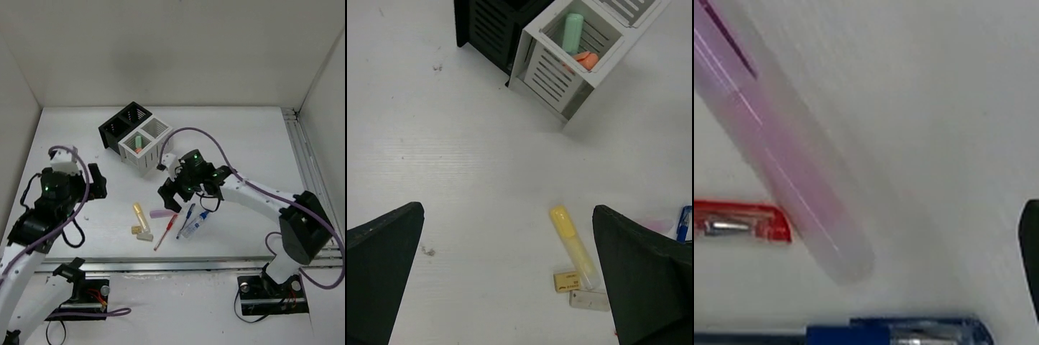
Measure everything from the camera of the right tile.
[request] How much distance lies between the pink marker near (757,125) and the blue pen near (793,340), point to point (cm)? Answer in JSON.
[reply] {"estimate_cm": 7.7}
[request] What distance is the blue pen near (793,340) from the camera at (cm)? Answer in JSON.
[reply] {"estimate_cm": 24.8}
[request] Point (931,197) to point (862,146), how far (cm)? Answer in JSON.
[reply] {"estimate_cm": 2.9}
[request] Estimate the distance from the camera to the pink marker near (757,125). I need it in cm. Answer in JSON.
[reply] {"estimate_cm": 23.8}
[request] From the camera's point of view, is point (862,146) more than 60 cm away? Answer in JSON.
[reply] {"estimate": false}
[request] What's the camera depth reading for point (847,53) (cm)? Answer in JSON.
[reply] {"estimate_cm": 23.5}
